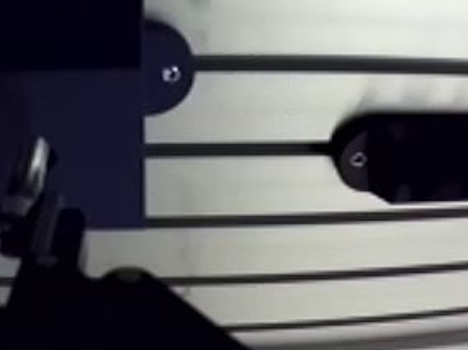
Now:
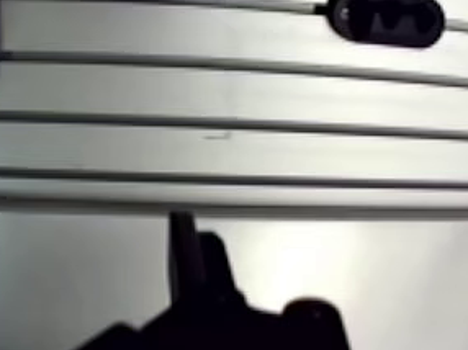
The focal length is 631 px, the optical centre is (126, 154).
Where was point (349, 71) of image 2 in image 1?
[357, 214]
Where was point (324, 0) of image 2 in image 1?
[327, 137]
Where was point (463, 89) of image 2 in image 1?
out of view
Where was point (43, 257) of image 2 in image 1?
out of view
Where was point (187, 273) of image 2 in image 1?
moved
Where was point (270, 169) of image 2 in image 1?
[245, 318]
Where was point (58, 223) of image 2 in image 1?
out of view
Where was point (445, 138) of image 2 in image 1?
out of view
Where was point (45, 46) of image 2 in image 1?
out of view
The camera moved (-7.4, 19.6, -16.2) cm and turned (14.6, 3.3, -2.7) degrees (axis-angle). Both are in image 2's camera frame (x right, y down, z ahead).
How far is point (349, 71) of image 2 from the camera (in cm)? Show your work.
In image 1: (357, 214)
Lens distortion: too large to triangulate
Depth ~ 49.8 cm
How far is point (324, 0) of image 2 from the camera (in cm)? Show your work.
In image 1: (327, 137)
Lens distortion: too large to triangulate
Depth ~ 47.1 cm
